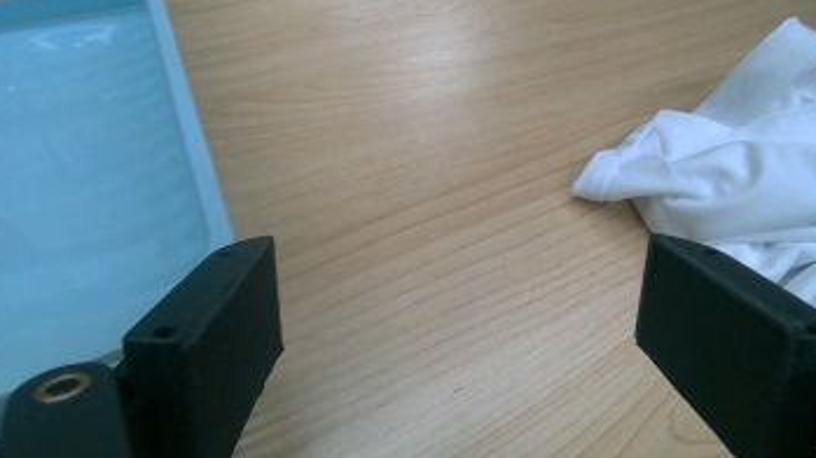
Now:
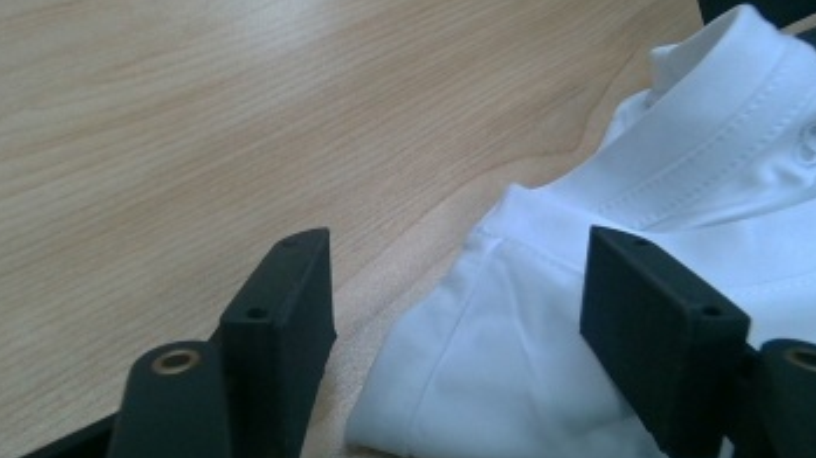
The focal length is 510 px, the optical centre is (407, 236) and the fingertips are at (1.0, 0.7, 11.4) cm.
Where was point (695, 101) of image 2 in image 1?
[757, 60]
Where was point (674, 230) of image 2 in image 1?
[745, 123]
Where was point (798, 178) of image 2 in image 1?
[814, 101]
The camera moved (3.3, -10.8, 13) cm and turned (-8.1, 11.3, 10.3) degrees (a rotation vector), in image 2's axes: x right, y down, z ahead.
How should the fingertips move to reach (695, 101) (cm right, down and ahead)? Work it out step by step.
Same point in image 1: (757, 60)
Lens distortion: small
Without the rotation = (757, 60) rotated by (8.1, -11.3, -10.3) degrees = (602, -52)
Shift in y = -52 − 101 = -153 px
Pixels from centre = -52 − 236 = -288 px
Depth = (focal length × move down − pixels from centre × move ahead) ÷ shift = (510 × (-10.8) − (-288) × 13) ÷ (-153) = (-5508 − (-3744)) ÷ (-153) = -1764 ÷ (-153) = 11.5 cm
Right of the camera = (x − centre x) × depth ÷ focal length = (695 − 407) × 11.5 ÷ 510 = 6.5 cm
Down from the camera = (y − centre y) × depth ÷ focal length = (101 − 236) × 11.5 ÷ 510 = -3.0 cm
From the fingertips = (right, down, depth) − fingertips = (6.5, -3.0, 11.5) − (1.0, 0.7, 11.4) = (5.5, -3.7, 0.1) cm
Between the fingers? no
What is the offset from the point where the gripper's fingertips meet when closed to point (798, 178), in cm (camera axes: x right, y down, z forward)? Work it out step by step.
Same point in image 1: (814, 101)
Lens distortion: small
Without the rotation = (814, 101) rotated by (8.1, -11.3, -10.3) degrees = (654, -16)
Shift in y = -16 − 178 = -194 px
Pixels from centre = -16 − 236 = -252 px
Depth = (focal length × move down − pixels from centre × move ahead) ÷ shift = (510 × (-10.8) − (-252) × 13) ÷ (-194) = (-5508 − (-3276)) ÷ (-194) = -2232 ÷ (-194) = 11.5 cm
Right of the camera = (x − centre x) × depth ÷ focal length = (798 − 407) × 11.5 ÷ 510 = 8.8 cm
Down from the camera = (y − centre y) × depth ÷ focal length = (178 − 236) × 11.5 ÷ 510 = -1.3 cm
From the fingertips = (right, down, depth) − fingertips = (8.8, -1.3, 11.5) − (1.0, 0.7, 11.4) = (7.8, -2.0, 0.1) cm
Between the fingers? no
